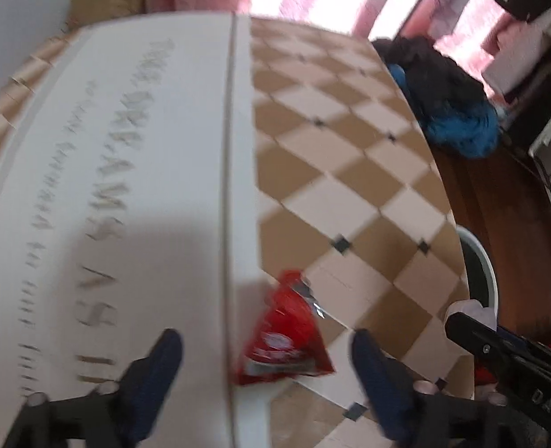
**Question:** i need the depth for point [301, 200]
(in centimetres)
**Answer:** 20.5 centimetres

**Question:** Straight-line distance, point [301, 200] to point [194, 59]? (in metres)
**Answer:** 0.204 metres

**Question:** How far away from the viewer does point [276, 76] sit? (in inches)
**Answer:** 10.3 inches

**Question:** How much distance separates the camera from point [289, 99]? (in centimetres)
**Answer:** 25.0 centimetres

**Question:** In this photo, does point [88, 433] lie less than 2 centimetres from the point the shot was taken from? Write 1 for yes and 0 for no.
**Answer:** 0

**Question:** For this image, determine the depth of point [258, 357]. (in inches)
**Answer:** 4.9 inches

